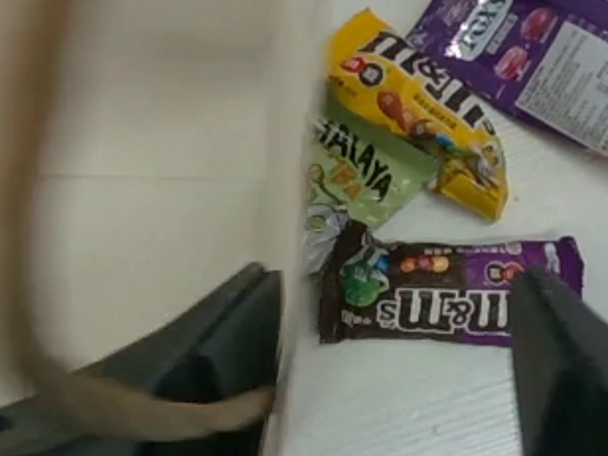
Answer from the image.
The surface at [192, 70] has a depth from the camera of 15.3 inches.
The surface at [498, 222] has a depth from the camera of 15.1 inches.
The distance of the surface at [387, 372] from the surface at [6, 103] is about 8.9 inches.
A straight line from the surface at [186, 192] to the surface at [160, 226] would be 0.8 inches long.
The distance between the camera and the surface at [6, 103] comes out to 15.6 inches.
